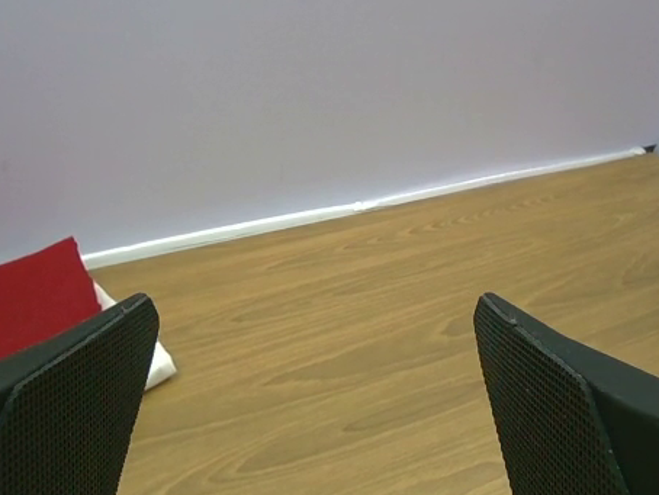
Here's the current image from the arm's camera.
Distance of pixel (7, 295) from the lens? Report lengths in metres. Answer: 0.546 metres
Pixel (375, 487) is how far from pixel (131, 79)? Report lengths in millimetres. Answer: 464 millimetres
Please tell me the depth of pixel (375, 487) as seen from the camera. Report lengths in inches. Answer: 17.8 inches
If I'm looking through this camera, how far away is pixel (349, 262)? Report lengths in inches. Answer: 26.8 inches
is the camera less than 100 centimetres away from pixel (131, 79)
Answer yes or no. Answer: yes
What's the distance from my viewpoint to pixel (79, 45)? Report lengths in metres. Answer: 0.559 metres
